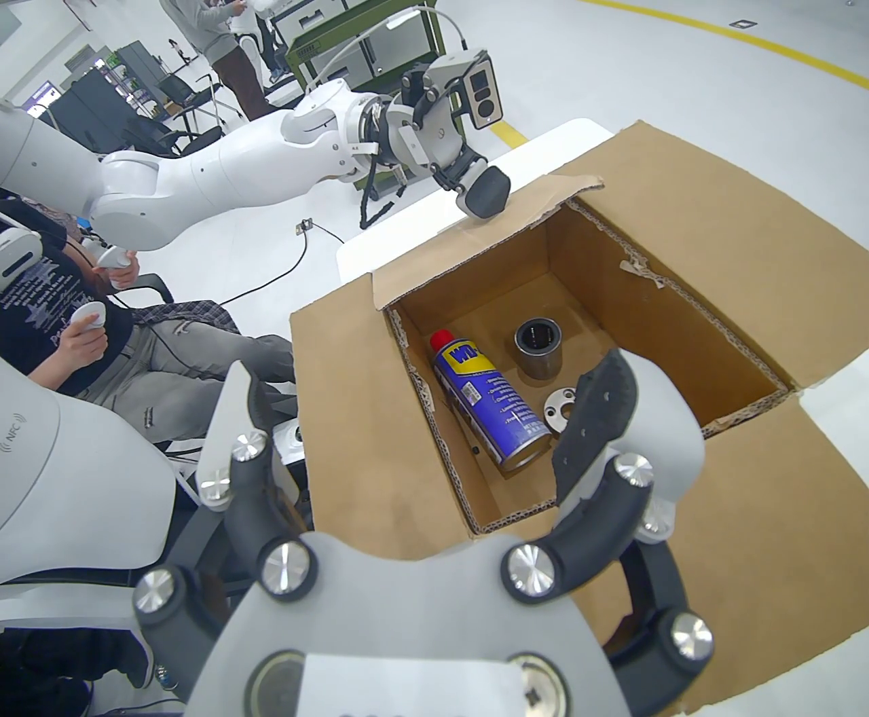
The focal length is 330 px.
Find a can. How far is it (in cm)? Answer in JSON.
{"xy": [508, 429], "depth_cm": 33.2}
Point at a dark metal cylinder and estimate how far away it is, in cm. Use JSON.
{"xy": [538, 337], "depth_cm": 38.8}
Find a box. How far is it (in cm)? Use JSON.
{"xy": [683, 262], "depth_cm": 25.2}
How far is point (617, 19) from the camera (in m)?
2.126
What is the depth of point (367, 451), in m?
0.280
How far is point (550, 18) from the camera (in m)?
2.501
